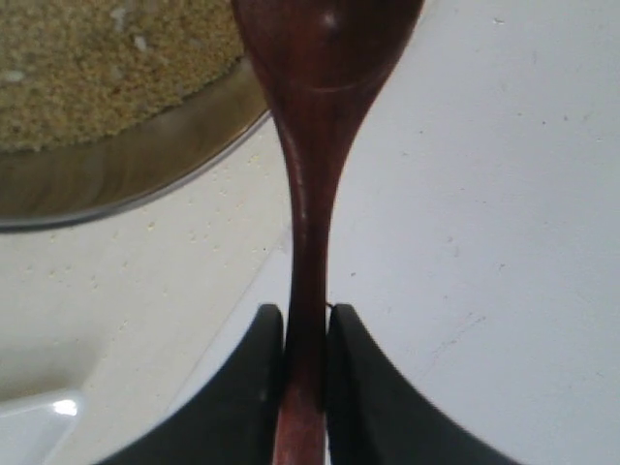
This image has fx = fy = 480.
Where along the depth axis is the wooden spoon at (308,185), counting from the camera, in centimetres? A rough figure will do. 10 cm
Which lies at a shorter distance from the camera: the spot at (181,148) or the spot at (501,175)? the spot at (181,148)
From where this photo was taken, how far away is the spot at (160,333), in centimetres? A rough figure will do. 32 cm
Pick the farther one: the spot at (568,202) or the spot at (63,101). the spot at (568,202)
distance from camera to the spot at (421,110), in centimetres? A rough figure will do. 35 cm
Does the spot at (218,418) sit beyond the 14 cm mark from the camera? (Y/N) N
